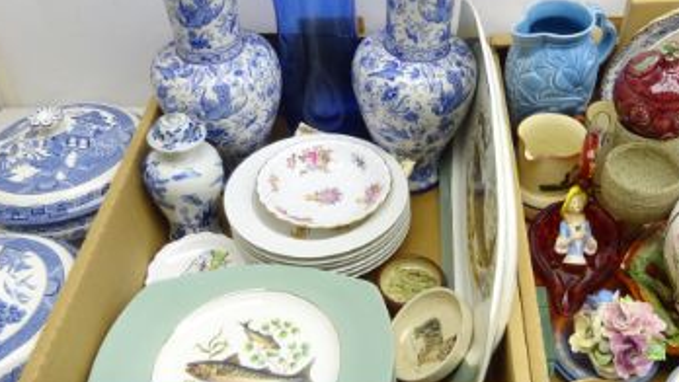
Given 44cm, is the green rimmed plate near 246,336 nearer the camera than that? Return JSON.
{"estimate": false}
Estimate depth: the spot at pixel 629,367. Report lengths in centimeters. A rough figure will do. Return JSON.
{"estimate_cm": 80}
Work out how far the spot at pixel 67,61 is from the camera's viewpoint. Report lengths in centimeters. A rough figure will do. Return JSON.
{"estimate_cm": 112}
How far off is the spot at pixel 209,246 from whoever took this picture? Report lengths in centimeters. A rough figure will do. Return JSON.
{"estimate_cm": 93}
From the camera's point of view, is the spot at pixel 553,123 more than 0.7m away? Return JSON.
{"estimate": true}
